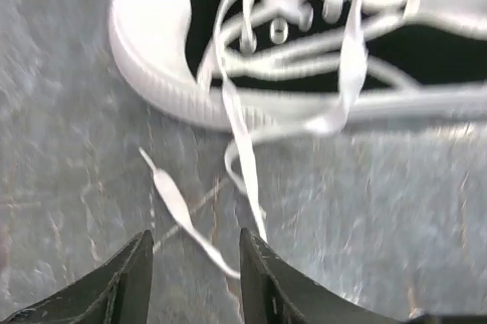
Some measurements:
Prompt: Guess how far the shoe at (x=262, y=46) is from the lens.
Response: 193 mm.

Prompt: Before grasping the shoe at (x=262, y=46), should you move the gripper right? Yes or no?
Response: Yes.

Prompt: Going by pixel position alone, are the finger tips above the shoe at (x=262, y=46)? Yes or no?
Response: No.

